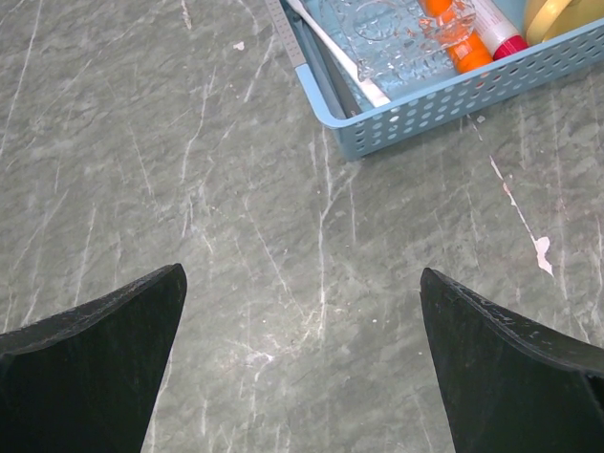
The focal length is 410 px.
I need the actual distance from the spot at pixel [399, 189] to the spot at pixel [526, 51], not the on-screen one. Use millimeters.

The direct distance between the spot at pixel [399, 189] and the spot at pixel [526, 51] works out to 144 mm.

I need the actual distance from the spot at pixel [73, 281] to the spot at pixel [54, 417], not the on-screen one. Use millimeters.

The direct distance between the spot at pixel [73, 281] and the spot at pixel [54, 417] works out to 369 mm.

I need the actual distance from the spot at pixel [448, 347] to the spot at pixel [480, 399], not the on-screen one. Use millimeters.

The direct distance between the spot at pixel [448, 347] and the spot at pixel [480, 399] works out to 23 mm.

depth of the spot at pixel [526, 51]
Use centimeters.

The z-distance from the camera to the spot at pixel [526, 51] is 29.9 cm.

